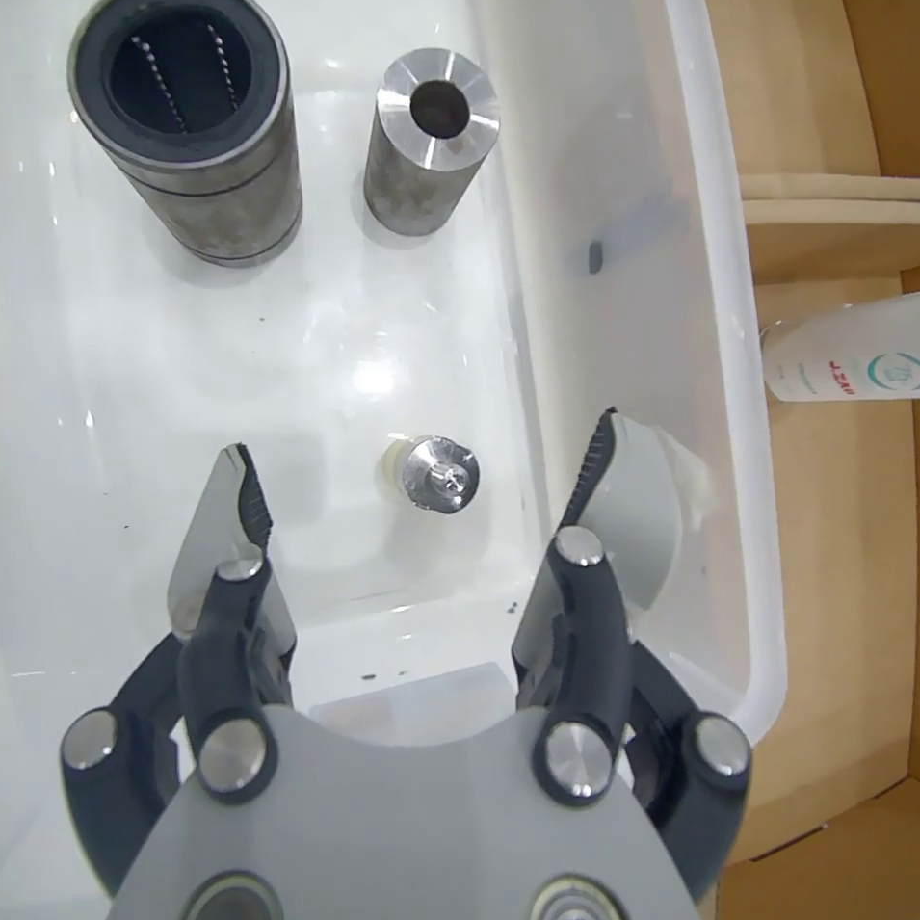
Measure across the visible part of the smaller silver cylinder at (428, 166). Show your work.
Physical size ≈ 6.0 cm
Opposite edges: (417, 236), (448, 49)
Size in pixels = √((448 − 417)² + (236 − 49)²) = 190 px
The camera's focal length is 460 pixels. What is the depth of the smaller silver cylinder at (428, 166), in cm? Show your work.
Distance = focal length × physical size ÷ size in pixels = 460 × 6.0 ÷ 190 = 14.5 cm
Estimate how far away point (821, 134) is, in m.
0.217
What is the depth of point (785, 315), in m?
0.219
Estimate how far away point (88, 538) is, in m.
0.168
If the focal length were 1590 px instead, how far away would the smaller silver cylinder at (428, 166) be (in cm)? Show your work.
Distance = focal length × physical size ÷ size in pixels = 1590 × 6.0 ÷ 190 = 50.2 cm
